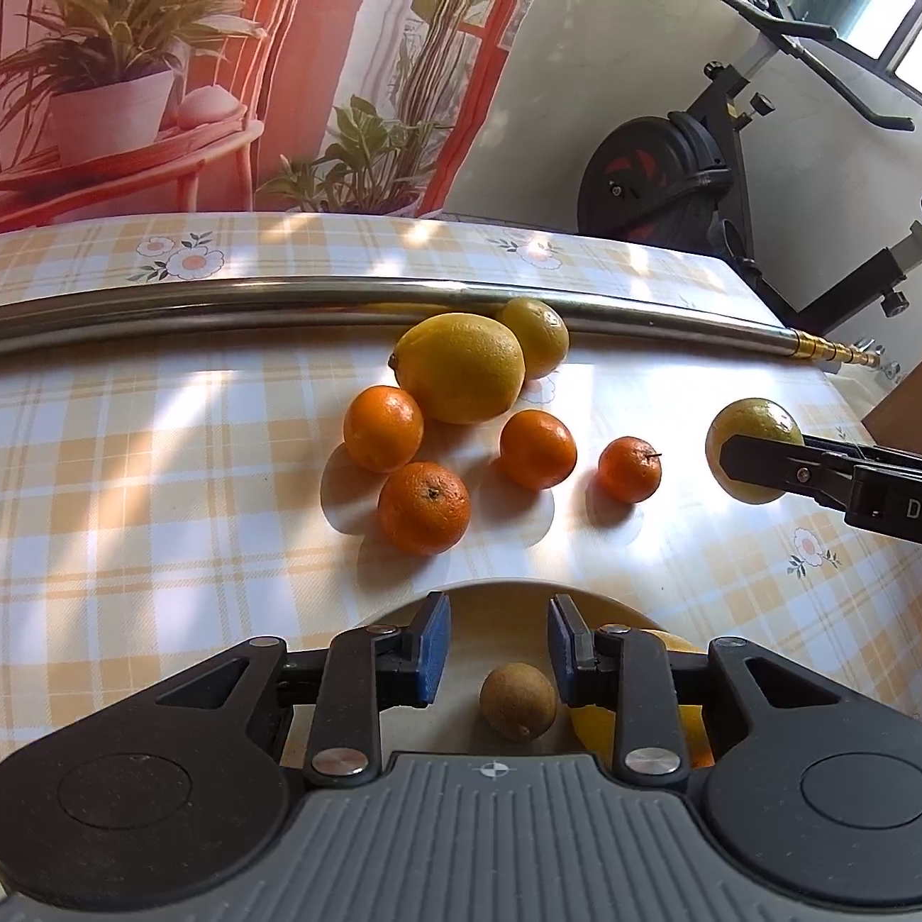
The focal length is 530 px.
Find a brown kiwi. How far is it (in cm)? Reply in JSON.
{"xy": [519, 699], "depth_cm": 17.3}
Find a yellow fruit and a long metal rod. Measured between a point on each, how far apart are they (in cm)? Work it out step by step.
Yellow fruit: at (460, 366), depth ≈ 23.9 cm
Long metal rod: at (204, 306), depth ≈ 23.3 cm
Difference across the image ≈ 13.9 cm
Depth difference = 23.9 − 23.3 = 0.6 cm
Distance = √(difference across the image² + depth difference²) = √(13.9² + 0.6²) = 13.9 cm
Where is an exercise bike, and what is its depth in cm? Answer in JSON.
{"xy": [661, 181], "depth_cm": 108.0}
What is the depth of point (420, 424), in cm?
23.3
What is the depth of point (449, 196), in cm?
135.2
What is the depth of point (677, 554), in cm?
27.6
